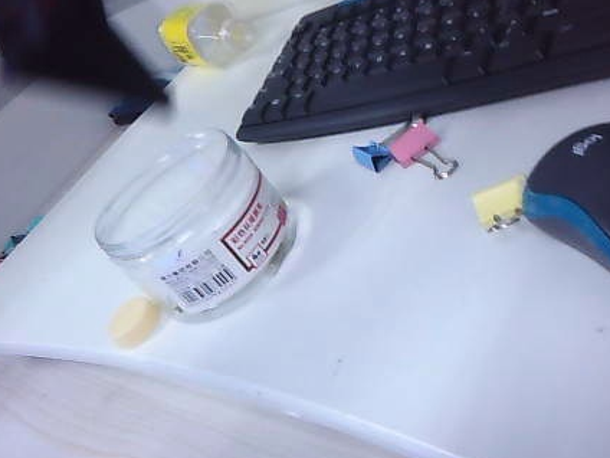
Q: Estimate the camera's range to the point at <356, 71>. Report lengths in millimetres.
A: 449
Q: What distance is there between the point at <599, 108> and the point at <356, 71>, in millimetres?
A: 175
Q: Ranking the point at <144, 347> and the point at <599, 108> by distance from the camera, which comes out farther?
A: point at <144, 347>
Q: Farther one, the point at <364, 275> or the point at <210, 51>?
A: point at <210, 51>
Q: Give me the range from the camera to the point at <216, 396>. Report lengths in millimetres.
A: 422
